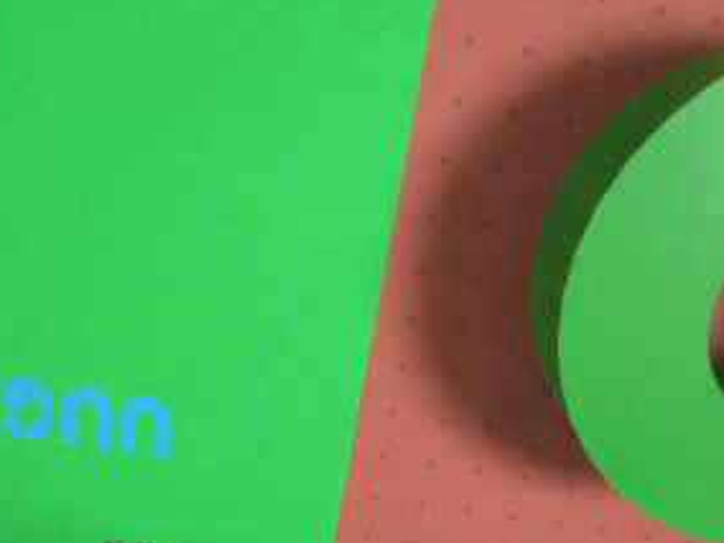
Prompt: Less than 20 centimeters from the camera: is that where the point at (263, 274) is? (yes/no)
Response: yes

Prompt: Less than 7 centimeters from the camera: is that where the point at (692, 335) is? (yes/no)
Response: no

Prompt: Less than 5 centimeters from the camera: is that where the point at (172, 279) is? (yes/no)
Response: no

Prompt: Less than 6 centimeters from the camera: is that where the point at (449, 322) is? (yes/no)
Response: no

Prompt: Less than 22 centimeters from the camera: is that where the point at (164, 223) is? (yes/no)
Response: yes

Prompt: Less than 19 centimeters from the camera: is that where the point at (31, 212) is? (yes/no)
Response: yes

